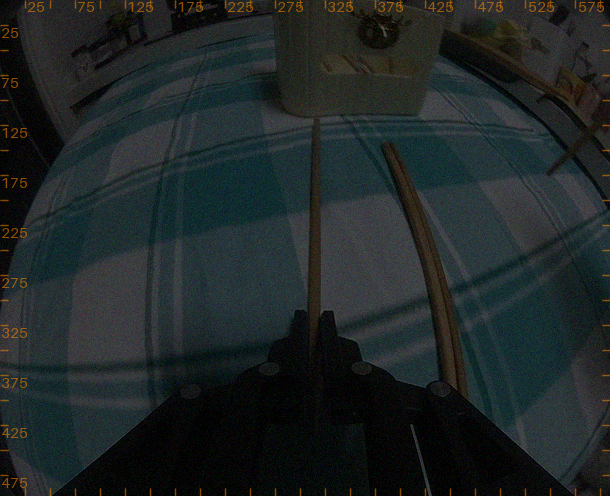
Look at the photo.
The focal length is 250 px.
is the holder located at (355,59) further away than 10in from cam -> No.
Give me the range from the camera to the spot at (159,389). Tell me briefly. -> Looks like 4.1in.
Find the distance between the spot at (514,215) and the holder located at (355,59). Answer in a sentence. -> It comes to 7.6in.
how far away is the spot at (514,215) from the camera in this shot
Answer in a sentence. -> It's roughly 6.4in from the lens.
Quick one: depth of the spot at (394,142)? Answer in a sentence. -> That's 8.0in.
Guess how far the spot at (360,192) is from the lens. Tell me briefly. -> Roughly 6.7in.
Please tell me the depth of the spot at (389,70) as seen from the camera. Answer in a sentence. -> I'd say 7.4in.
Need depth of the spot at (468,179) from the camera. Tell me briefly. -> About 7.2in from the camera.
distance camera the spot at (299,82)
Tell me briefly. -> Estimated at 7.7in.
